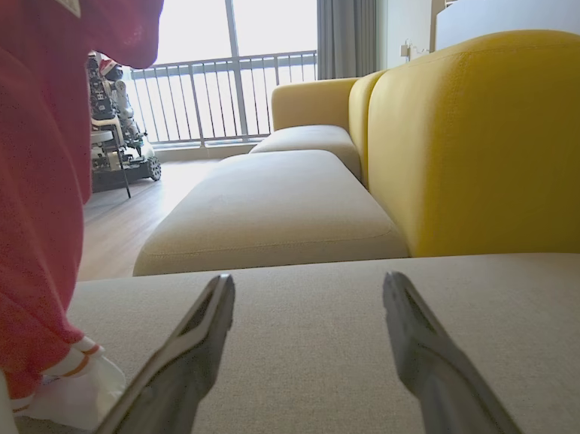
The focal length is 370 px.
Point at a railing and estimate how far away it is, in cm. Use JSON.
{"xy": [186, 97], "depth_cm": 346.5}
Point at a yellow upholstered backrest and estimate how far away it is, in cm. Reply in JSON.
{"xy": [494, 113], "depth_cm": 55.8}
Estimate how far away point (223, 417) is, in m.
0.275
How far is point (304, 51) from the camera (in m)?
3.260
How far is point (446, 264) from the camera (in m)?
0.489
